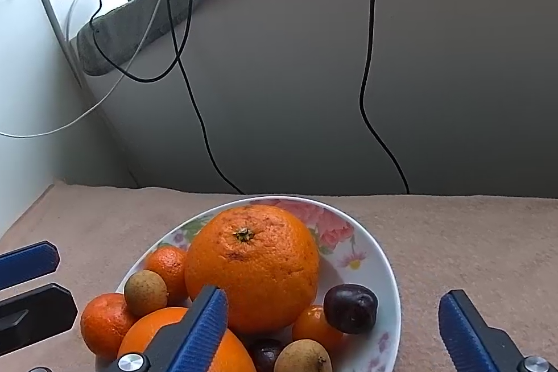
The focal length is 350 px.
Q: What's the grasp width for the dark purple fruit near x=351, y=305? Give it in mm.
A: 24 mm.
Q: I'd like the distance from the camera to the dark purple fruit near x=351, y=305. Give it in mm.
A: 149 mm.
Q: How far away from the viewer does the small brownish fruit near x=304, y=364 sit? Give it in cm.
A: 13.7 cm.
